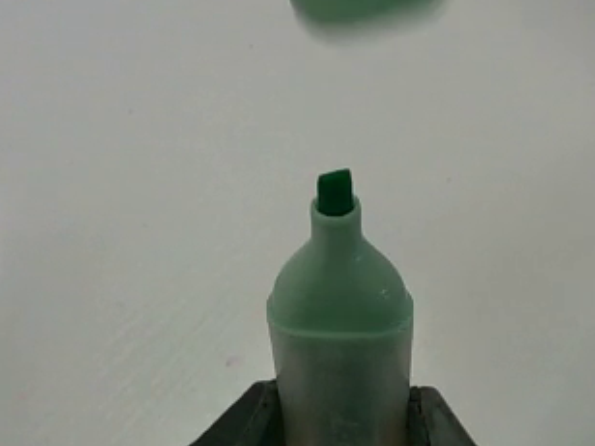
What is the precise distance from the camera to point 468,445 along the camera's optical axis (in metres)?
0.105

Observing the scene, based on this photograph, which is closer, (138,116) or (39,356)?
(39,356)

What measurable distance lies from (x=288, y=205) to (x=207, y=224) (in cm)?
5.3

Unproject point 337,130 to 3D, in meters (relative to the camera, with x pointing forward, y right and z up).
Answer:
(0.526, 0.028, 0.062)

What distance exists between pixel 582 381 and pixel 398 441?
35.4cm

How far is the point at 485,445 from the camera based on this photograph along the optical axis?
1.363 ft

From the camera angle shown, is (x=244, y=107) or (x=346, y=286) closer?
(x=346, y=286)

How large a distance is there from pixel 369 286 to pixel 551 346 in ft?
1.251

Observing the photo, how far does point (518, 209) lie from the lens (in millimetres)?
514

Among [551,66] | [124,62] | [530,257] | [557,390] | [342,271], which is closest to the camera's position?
[342,271]

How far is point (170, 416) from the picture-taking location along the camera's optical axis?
40.0cm

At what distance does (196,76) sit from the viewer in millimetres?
532

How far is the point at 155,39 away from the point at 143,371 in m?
0.244

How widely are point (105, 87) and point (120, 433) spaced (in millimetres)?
233

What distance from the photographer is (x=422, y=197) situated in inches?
19.92

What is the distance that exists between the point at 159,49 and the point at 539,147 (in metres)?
0.277

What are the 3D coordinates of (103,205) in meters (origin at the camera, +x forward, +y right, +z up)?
(0.465, -0.114, 0.009)

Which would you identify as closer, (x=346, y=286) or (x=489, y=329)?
(x=346, y=286)

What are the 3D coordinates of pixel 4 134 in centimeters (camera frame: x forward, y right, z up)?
(48.2, -17.5, 5.2)

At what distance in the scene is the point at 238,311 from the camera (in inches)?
17.32

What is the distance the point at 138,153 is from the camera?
1.606ft

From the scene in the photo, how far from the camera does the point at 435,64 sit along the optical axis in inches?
22.76

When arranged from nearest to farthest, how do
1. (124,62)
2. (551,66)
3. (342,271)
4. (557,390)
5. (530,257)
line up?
(342,271) → (557,390) → (530,257) → (124,62) → (551,66)
